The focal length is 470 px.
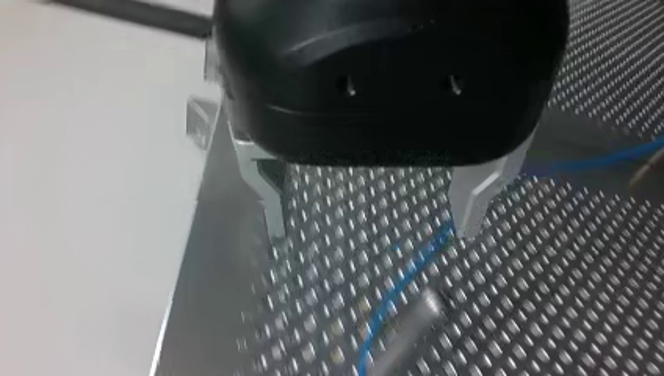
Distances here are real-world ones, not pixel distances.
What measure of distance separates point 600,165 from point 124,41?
0.548 m

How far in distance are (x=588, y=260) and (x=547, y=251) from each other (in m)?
0.039

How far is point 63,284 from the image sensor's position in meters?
0.307

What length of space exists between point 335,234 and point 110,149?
0.679 feet

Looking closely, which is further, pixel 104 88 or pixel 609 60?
pixel 609 60

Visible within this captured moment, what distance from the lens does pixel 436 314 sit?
0.361 metres

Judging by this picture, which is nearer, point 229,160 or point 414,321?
point 414,321

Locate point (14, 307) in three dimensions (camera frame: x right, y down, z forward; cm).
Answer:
(-19.7, 6.4, 29.0)

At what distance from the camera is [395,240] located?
0.396 metres

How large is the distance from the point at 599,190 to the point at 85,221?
19.43 inches

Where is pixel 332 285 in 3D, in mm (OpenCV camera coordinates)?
(-3, 62, 353)

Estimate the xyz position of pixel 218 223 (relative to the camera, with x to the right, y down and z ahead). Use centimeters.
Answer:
(-9.0, 1.5, 36.1)

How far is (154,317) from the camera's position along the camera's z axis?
30.7 cm

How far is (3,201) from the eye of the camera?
0.340 metres

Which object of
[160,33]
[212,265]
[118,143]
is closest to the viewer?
[212,265]

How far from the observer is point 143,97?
1.548 ft

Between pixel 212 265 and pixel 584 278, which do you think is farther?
pixel 584 278

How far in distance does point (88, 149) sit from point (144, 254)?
12.6 cm

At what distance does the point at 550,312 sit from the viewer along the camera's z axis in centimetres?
39.1

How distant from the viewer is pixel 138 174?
1.296 feet

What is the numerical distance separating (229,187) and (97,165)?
0.110m

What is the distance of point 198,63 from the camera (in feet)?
1.738

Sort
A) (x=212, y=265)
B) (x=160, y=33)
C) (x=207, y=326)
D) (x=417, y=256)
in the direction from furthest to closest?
(x=160, y=33), (x=417, y=256), (x=212, y=265), (x=207, y=326)
